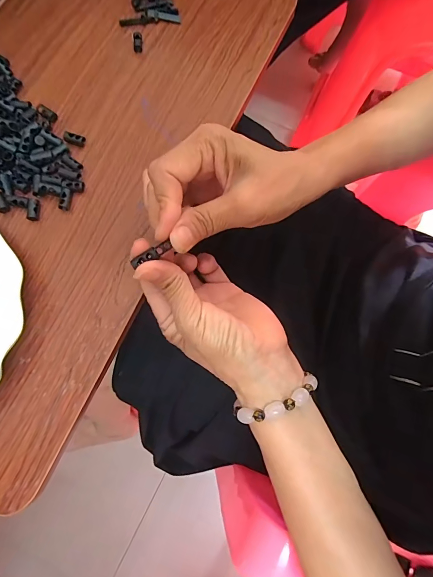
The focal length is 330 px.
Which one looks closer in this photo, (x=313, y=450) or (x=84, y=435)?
(x=313, y=450)

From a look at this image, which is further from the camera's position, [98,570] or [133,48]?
[98,570]

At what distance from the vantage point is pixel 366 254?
384mm

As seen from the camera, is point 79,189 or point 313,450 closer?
point 313,450

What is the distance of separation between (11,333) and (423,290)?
14.05 inches

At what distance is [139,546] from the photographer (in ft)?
2.215

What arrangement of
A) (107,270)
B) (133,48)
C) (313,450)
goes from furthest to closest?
1. (133,48)
2. (107,270)
3. (313,450)

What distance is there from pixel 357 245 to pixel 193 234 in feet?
0.822

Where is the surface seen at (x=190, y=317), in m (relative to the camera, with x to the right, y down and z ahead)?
(-0.017, 0.019, 0.218)

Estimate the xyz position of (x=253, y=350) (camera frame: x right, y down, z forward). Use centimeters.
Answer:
(2.4, 4.1, 22.1)

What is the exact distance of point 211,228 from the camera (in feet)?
0.728

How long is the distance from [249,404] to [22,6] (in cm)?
44.9

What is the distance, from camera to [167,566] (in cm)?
67.2

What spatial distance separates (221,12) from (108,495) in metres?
0.837

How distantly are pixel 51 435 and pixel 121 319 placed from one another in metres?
0.101

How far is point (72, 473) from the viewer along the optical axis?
0.685 meters

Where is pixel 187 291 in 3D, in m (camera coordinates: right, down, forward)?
(-0.020, 0.002, 0.223)

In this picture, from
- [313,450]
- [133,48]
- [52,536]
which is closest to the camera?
[313,450]

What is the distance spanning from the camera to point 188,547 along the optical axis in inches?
27.24

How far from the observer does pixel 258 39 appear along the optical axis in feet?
1.143

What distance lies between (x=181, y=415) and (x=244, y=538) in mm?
131

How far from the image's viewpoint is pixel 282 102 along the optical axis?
3.084 ft

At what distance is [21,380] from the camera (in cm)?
26.1
